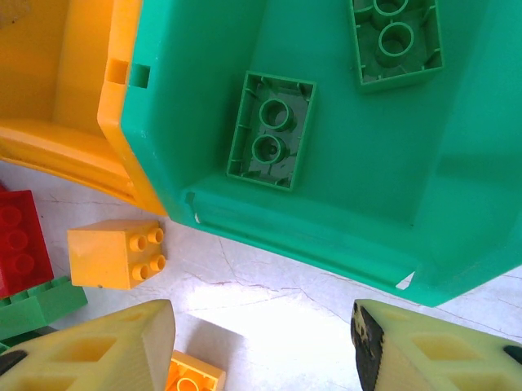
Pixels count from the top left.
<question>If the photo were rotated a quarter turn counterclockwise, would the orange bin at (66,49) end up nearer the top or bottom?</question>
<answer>bottom</answer>
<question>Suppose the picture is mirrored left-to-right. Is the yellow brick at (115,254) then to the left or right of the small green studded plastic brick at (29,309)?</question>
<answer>left</answer>
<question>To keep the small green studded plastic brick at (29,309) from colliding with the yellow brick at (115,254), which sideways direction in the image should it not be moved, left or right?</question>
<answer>right</answer>
